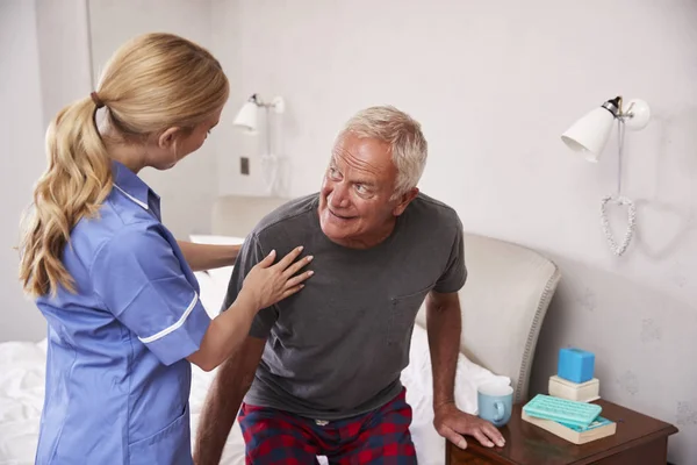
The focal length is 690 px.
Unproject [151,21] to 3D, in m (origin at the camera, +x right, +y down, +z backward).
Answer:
(-1.01, -1.08, -3.52)

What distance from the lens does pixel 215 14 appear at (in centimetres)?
366

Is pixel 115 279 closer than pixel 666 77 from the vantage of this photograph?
Yes

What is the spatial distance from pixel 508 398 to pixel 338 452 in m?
0.42

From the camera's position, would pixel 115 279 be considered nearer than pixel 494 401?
Yes

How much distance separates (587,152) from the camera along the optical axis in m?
1.79

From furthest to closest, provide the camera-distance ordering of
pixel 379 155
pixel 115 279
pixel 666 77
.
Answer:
pixel 666 77, pixel 379 155, pixel 115 279

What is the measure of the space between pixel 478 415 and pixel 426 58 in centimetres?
133

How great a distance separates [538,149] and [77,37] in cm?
235

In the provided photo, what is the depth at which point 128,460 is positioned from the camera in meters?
1.16

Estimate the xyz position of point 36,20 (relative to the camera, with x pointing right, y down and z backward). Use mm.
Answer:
(-1449, -985, -3188)

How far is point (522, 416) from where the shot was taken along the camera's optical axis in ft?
5.58

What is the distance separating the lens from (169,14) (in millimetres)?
3561

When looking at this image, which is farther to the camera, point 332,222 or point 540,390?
point 540,390

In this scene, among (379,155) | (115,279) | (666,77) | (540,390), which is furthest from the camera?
(540,390)

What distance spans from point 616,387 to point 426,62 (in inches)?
49.5

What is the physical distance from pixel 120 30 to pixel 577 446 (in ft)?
9.54

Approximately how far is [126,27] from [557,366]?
8.61ft

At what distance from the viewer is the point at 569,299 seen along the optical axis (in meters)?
2.08

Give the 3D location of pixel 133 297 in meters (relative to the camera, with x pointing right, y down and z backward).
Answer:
(-0.34, 0.10, -1.09)

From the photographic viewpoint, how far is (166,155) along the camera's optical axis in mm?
1213

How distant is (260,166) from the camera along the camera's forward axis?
11.3 ft

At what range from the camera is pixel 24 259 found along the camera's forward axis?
1.16 meters
